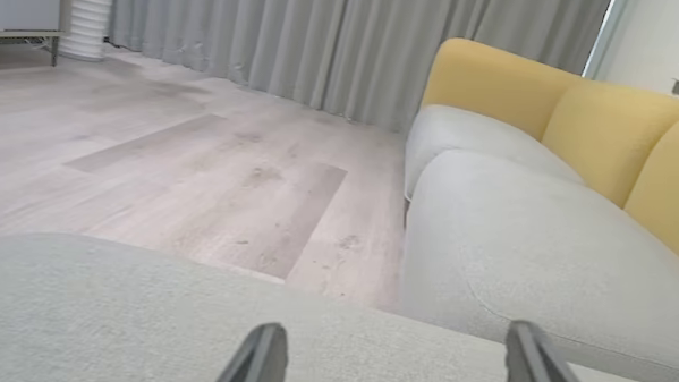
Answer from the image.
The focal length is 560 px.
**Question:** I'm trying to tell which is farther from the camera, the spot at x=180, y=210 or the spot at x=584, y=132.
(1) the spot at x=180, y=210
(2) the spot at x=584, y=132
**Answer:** (2) the spot at x=584, y=132

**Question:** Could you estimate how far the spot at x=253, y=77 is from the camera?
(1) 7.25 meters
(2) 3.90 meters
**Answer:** (2) 3.90 meters

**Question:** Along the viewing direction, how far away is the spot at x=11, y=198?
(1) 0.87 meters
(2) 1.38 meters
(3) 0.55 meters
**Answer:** (2) 1.38 meters

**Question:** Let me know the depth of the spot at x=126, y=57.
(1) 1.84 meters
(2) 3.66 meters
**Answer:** (2) 3.66 meters

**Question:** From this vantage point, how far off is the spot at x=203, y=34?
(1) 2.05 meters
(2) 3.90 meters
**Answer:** (2) 3.90 meters

